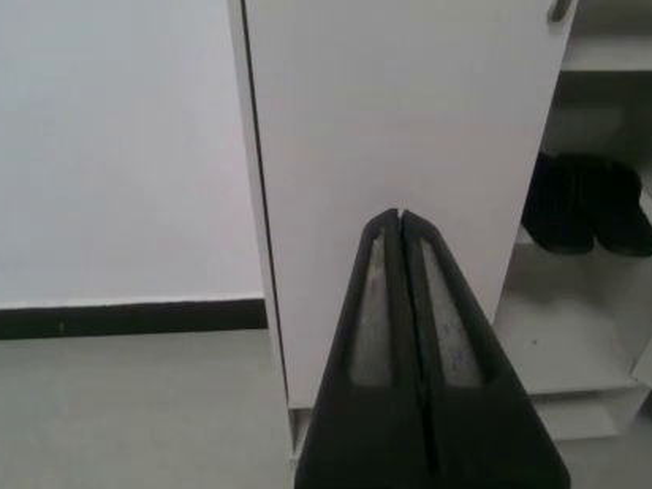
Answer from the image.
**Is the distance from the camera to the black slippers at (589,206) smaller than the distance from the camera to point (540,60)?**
Nope

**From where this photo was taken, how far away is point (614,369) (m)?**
The camera is 0.696 m from point (614,369).

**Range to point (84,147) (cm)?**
About 71.7 cm from the camera.

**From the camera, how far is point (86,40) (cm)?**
Roughly 63.2 cm.

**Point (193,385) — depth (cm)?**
85.6 cm, roughly.

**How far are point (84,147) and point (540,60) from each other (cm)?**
It comes to 58.7 cm.

